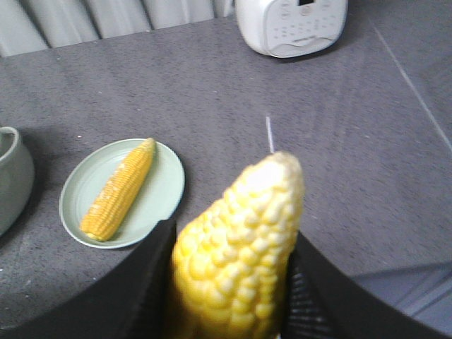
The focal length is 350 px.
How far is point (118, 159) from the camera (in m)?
0.576
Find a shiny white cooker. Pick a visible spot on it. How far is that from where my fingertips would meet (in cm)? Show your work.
Where the fingertips would meet: at (224, 245), depth ≈ 12.0 cm
Shiny white cooker: at (293, 24), depth ≈ 64.1 cm
Ahead = object depth − fingertip depth = 64.1 − 12.0 = 52.1 cm
Right of the fingertips ≈ 12.5 cm
Down from the fingertips ≈ -27.4 cm
Total distance = √(ahead² + right² + down²) = √(52.1² + 12.5² + (-27.4)²) = 60.2 cm
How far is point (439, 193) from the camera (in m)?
0.486
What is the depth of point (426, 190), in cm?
49.3
